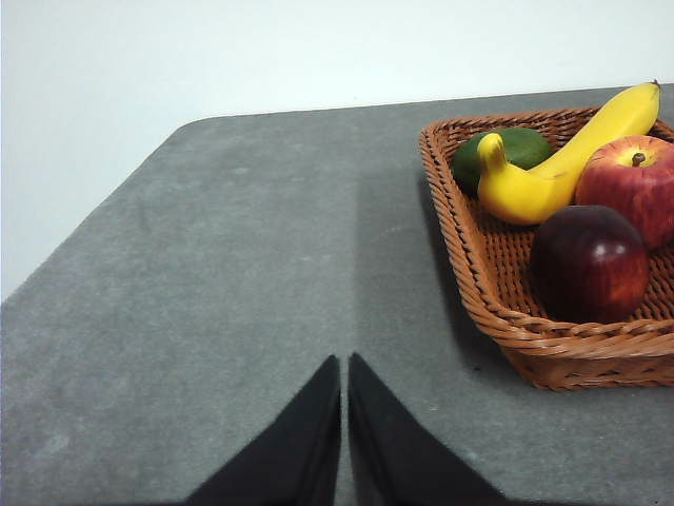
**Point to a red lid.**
I don't see any red lid in this image.

**Point to a red apple.**
column 629, row 185

**Which is closer: the plum located at column 589, row 261, the surface at column 651, row 343?**
the surface at column 651, row 343

**Give a pixel on the woven basket, and its distance along the optical axis in centimetres.**
column 494, row 302, 21.9 cm

**Point to the banana, then give the depth in centimetres.**
column 562, row 157, 36.7 cm

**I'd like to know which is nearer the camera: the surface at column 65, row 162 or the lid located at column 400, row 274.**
I can't spot any lid.

